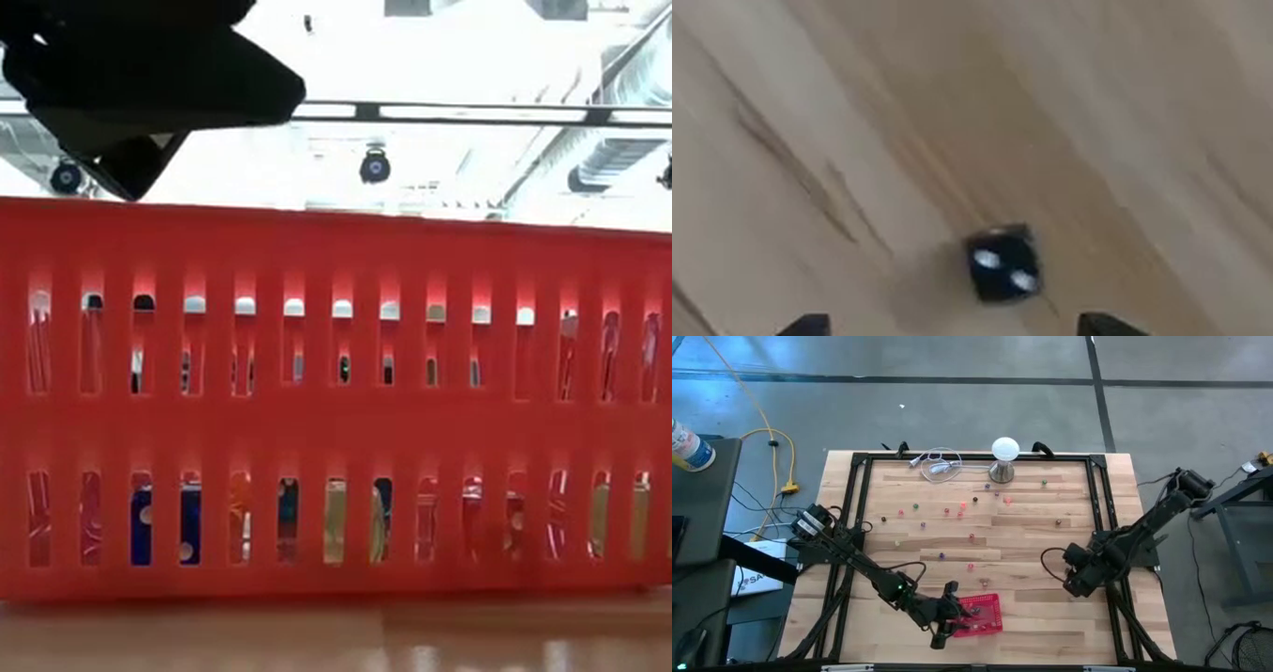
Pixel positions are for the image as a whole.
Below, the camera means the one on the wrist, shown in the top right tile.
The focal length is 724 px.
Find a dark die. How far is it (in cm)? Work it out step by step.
Location: (1000, 268)
Endpoints: (994, 231), (1012, 302)
Size in the image = sqrt((1012 - 994)**2 + (302 - 231)**2) = 73 px
Real size ~ 1.5 cm
Depth = focal length * real size / size in the image = 724 * 1.5 / 73 = 14.9 cm
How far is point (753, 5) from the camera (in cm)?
15.5
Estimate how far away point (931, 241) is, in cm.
15.9
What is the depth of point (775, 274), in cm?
16.2
